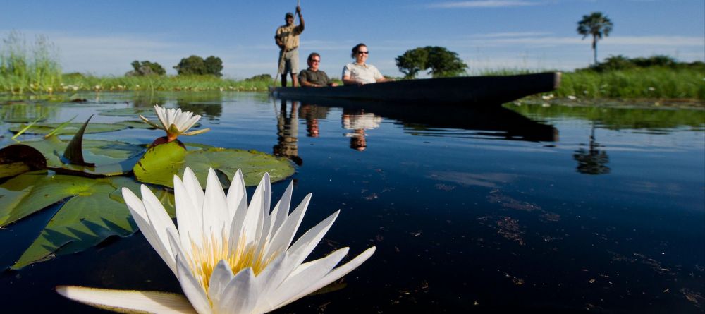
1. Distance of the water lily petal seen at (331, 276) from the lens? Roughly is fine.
22 cm
